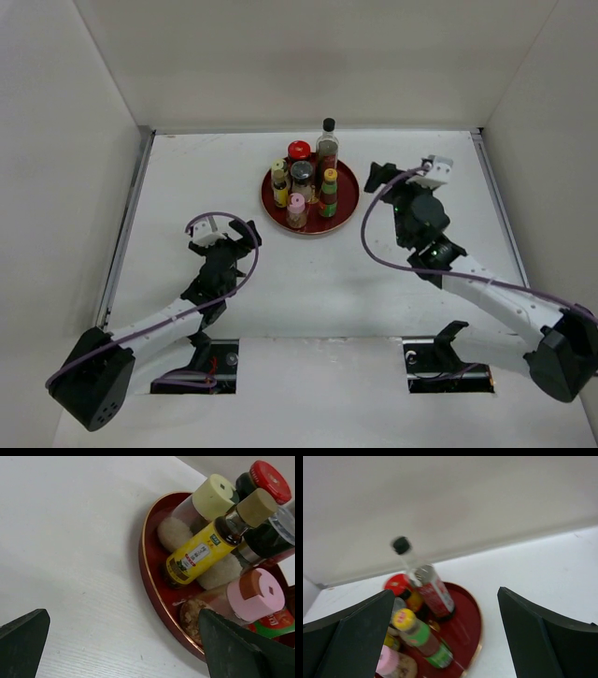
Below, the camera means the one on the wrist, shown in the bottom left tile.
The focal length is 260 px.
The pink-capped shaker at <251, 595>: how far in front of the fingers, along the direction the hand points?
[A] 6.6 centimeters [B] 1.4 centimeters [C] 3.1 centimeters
A

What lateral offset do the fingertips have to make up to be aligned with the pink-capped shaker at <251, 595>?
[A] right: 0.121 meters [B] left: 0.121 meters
A

